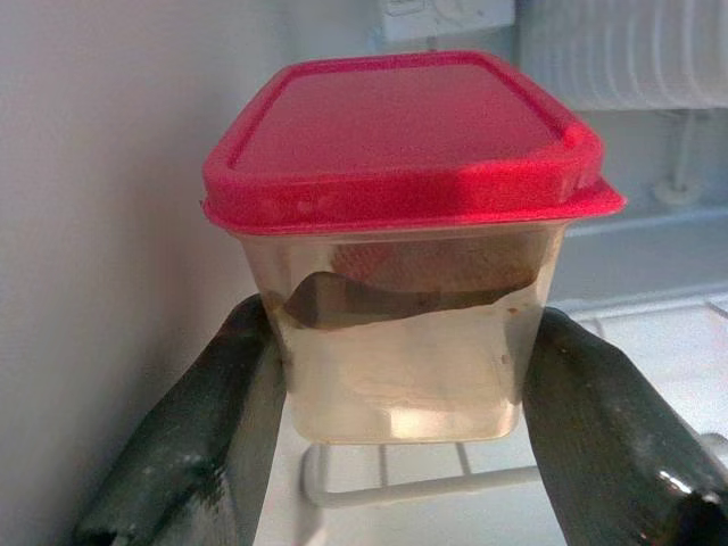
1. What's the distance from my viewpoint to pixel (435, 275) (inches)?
Roughly 3 inches from the viewpoint.
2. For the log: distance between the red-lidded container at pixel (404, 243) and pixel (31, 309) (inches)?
Just about 2 inches.
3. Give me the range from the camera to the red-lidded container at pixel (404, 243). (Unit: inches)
3 inches or so.
